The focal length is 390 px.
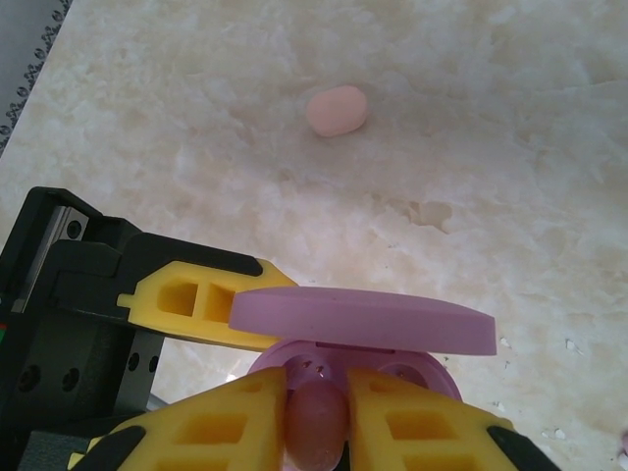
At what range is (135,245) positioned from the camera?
0.110 metres

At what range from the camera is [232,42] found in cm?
43.2

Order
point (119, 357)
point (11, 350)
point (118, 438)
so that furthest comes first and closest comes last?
point (119, 357) > point (11, 350) > point (118, 438)

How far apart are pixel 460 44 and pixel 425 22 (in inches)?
1.72

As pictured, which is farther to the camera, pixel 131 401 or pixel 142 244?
pixel 131 401

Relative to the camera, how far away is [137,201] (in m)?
0.433

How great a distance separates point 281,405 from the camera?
0.079 m

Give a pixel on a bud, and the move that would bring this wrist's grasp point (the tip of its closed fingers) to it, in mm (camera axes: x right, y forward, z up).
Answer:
[316,422], offset (0, -10, -4)

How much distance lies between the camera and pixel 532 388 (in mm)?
322

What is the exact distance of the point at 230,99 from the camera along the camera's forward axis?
1.389 ft

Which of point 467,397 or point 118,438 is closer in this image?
point 118,438

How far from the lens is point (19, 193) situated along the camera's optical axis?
1.554ft

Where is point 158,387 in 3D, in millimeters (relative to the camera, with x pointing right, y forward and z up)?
(-162, 398, -153)

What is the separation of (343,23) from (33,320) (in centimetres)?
40.6

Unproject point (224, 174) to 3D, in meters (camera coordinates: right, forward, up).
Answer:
(-0.096, 0.413, 0.070)

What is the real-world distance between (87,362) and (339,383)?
8.1cm

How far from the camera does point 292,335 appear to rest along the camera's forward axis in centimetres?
7.6

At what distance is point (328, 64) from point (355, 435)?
396 mm
